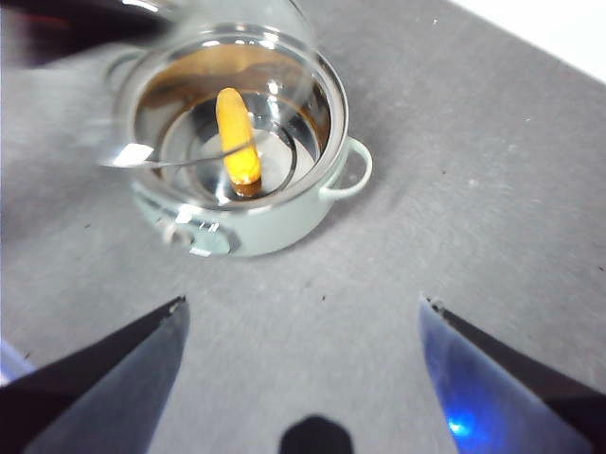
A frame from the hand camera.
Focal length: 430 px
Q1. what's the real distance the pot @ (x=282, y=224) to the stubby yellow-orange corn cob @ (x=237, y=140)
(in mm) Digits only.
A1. 106

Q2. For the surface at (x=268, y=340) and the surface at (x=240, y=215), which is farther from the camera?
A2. surface at (x=268, y=340)

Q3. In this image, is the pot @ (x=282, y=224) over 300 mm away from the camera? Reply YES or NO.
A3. YES

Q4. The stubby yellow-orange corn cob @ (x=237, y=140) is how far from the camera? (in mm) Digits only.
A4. 458

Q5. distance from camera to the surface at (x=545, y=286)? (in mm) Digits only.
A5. 519

